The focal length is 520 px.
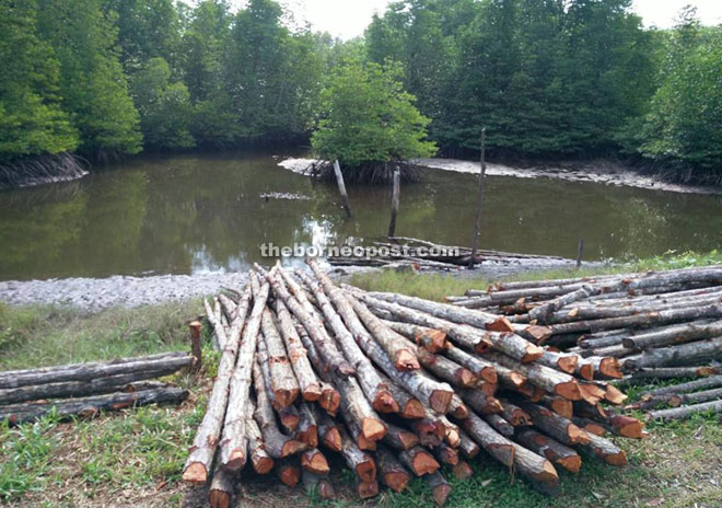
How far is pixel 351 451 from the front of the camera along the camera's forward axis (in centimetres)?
385

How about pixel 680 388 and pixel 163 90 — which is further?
pixel 163 90

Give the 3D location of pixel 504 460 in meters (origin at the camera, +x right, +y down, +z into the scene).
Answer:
(1.04, 1.49, 3.79)

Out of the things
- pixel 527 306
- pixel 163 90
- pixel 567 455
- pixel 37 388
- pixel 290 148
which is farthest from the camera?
pixel 290 148

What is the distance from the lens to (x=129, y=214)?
1923 cm

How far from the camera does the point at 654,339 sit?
5.25m

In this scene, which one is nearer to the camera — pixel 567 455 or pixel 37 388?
pixel 567 455

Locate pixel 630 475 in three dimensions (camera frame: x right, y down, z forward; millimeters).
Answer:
(2100, 1725, 4086)

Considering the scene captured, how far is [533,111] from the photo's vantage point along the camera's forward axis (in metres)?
31.3

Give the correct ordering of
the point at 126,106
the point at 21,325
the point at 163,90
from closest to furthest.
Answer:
the point at 21,325 → the point at 126,106 → the point at 163,90

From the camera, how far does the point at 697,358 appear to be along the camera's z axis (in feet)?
17.9

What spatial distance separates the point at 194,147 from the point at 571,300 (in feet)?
117

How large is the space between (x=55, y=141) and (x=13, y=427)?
22.1 metres

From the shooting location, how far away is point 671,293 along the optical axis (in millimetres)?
6383

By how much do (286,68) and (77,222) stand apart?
2493 centimetres

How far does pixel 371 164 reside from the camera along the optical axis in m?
24.7

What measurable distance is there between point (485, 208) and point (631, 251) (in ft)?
21.0

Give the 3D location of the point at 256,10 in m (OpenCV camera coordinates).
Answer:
(-7.54, -17.57, 37.88)

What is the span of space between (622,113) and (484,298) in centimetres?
2908

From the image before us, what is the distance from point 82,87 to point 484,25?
945 inches

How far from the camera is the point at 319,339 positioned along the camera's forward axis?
475 centimetres

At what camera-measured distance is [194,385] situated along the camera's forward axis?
5.62m

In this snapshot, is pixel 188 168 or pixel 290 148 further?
pixel 290 148
